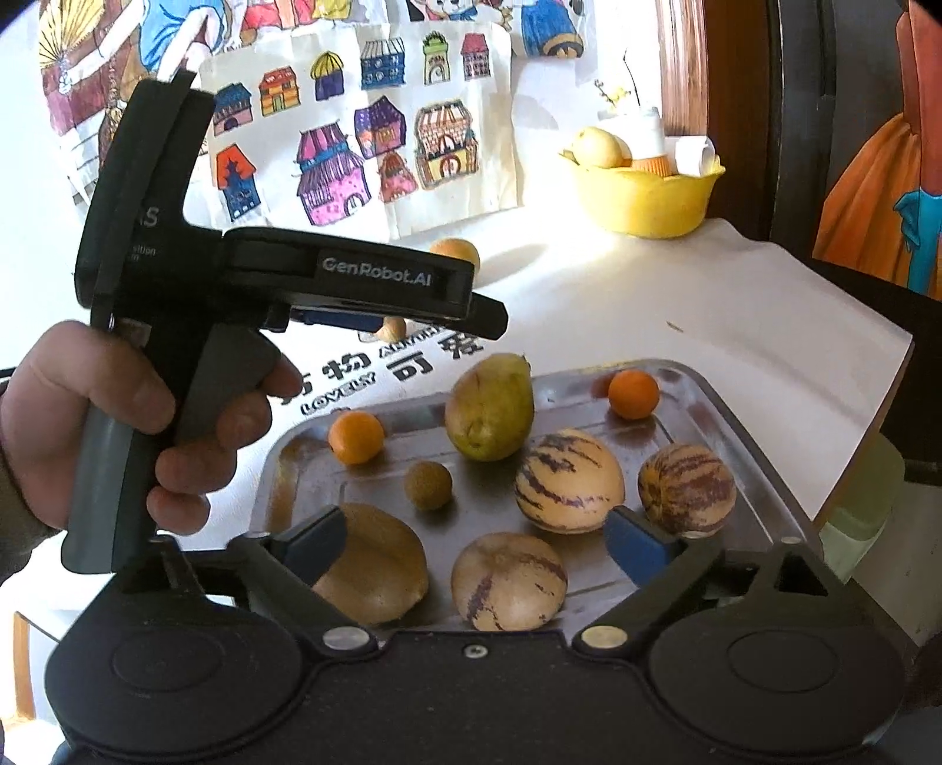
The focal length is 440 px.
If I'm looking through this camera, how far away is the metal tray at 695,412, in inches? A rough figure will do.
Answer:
~11 in
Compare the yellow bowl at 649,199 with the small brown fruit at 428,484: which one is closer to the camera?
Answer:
the small brown fruit
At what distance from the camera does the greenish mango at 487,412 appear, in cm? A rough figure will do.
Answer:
~24 cm
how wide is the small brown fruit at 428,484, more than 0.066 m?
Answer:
no
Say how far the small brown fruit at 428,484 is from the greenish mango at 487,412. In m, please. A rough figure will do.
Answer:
~0.05 m
